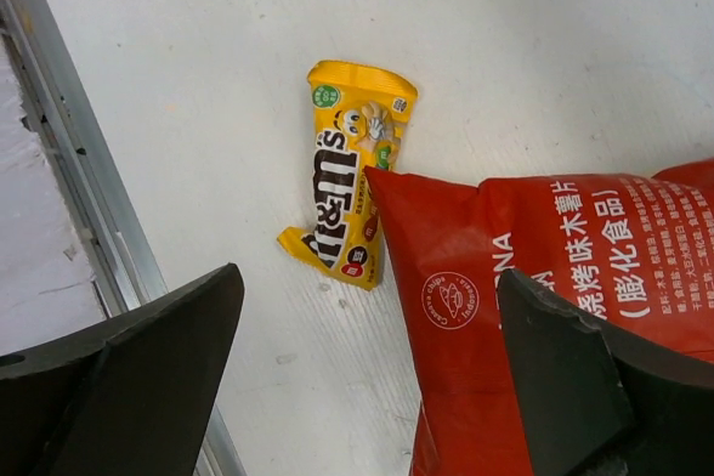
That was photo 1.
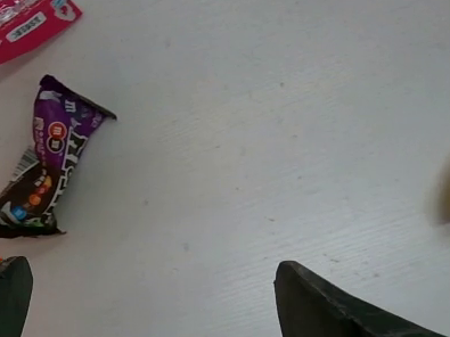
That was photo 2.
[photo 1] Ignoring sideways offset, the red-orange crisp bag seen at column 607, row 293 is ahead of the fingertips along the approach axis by 1.9 cm.
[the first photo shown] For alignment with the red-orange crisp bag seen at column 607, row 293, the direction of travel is right.
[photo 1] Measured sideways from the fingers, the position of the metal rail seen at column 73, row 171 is 21.3 cm to the left.
